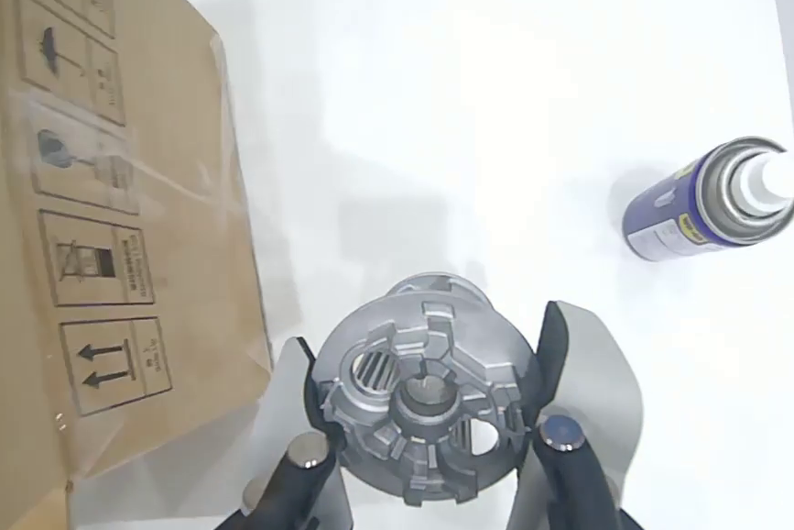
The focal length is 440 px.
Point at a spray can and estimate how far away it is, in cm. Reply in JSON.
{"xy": [705, 199], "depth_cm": 19.1}
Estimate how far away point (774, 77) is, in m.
0.263
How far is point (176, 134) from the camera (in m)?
0.219
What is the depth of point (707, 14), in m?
0.260
